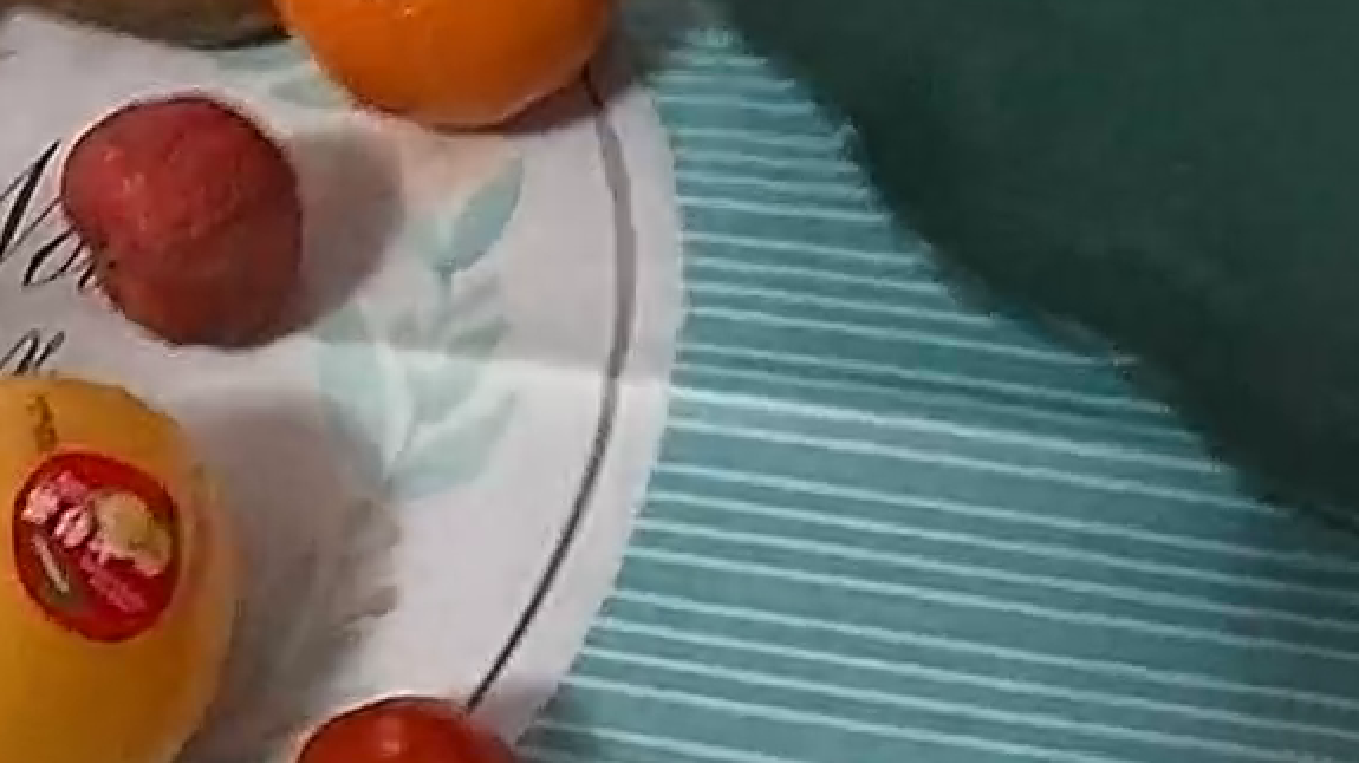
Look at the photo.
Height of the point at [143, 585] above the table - 3.4 centimeters.
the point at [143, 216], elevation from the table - 2.8 centimeters.
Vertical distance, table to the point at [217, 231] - 2.5 centimeters.
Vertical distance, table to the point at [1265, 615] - 0.0 centimeters.
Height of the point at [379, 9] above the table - 2.9 centimeters.
